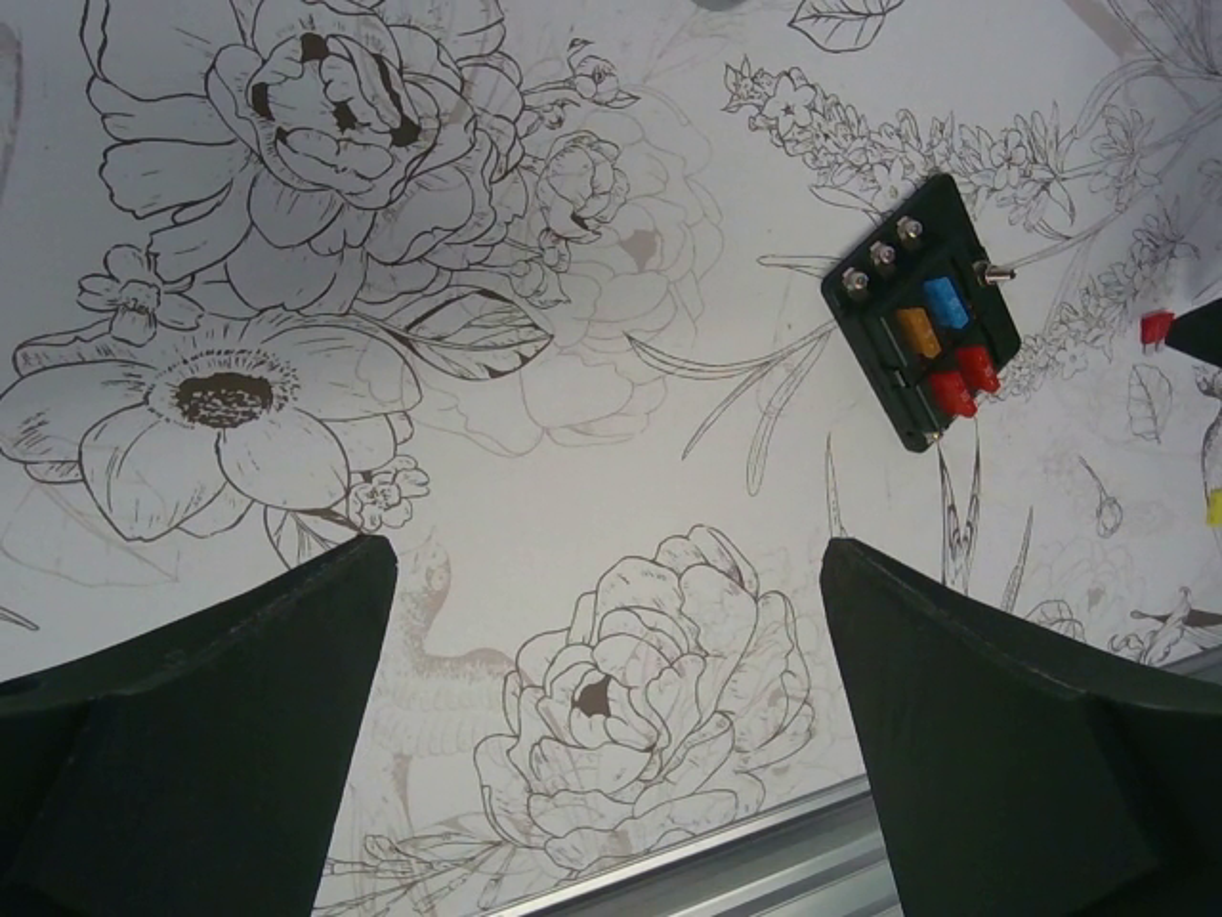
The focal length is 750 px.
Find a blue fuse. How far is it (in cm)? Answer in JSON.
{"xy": [948, 310], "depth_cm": 26.0}
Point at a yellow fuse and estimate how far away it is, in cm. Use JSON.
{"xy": [913, 323], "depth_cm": 25.5}
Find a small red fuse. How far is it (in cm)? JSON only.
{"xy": [1156, 323], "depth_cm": 35.6}
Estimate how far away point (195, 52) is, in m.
0.18
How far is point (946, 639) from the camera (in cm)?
9.6
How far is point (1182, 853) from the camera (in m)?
0.06
